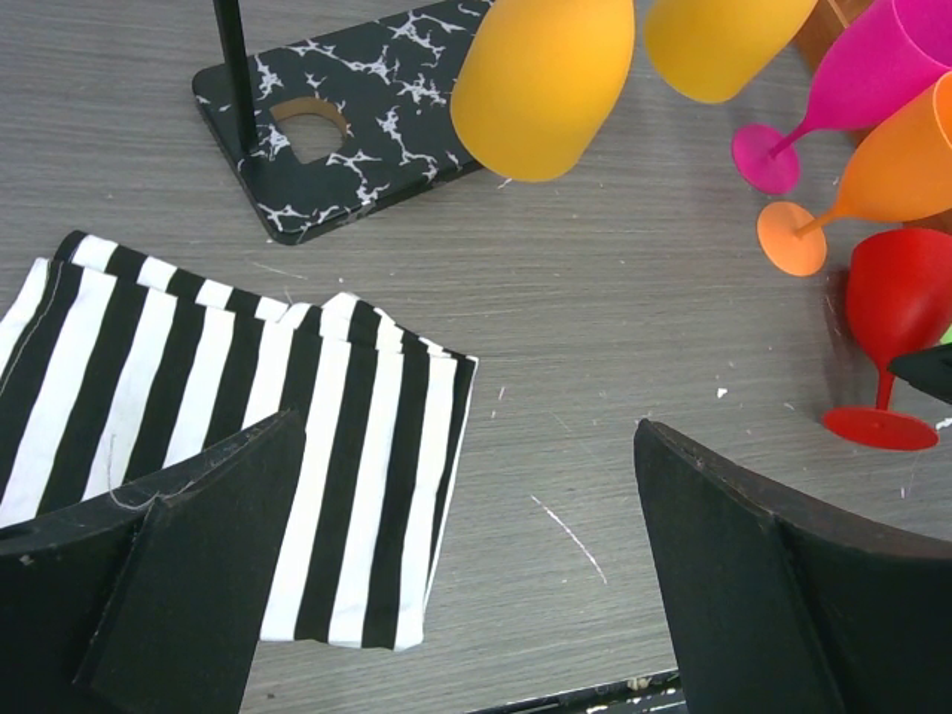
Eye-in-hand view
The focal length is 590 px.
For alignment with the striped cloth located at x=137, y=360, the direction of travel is left.
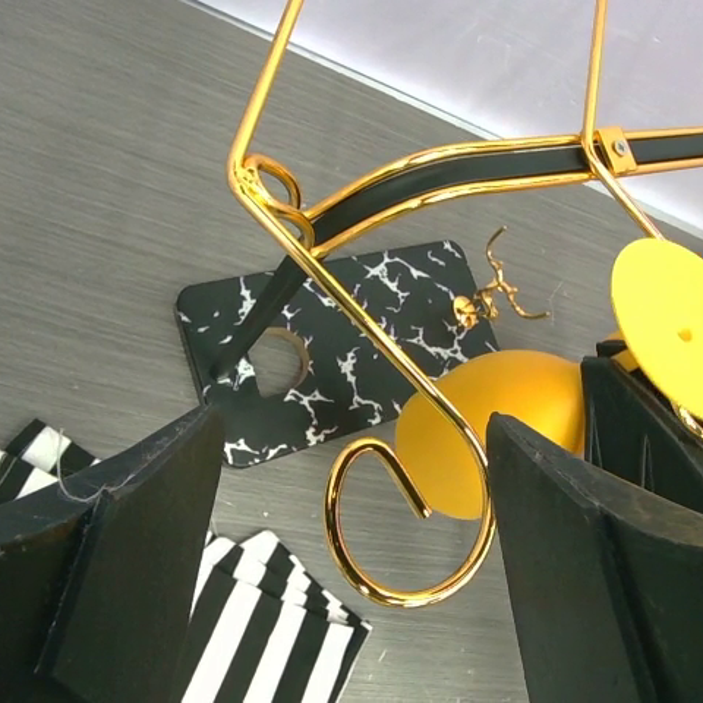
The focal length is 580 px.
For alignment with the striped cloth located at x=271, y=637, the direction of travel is left.
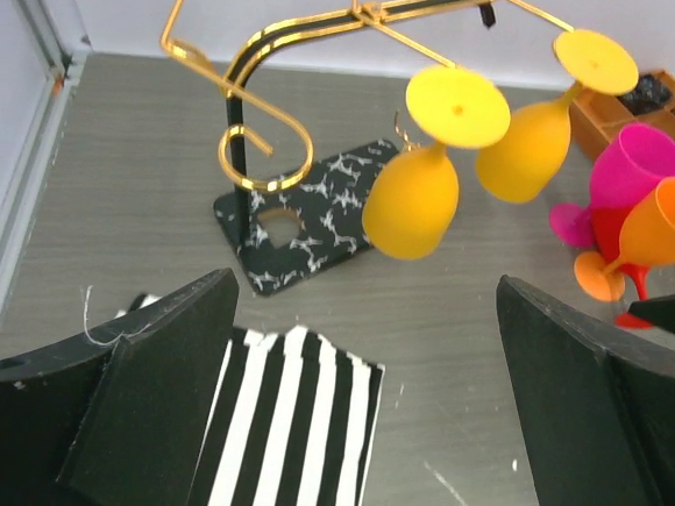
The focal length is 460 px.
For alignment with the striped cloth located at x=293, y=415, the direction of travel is left.
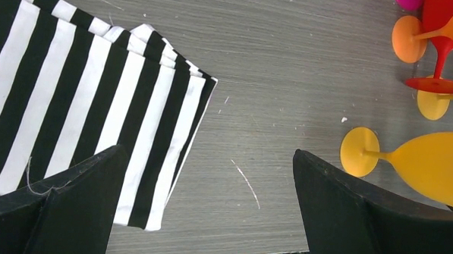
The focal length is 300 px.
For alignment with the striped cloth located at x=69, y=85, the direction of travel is left.
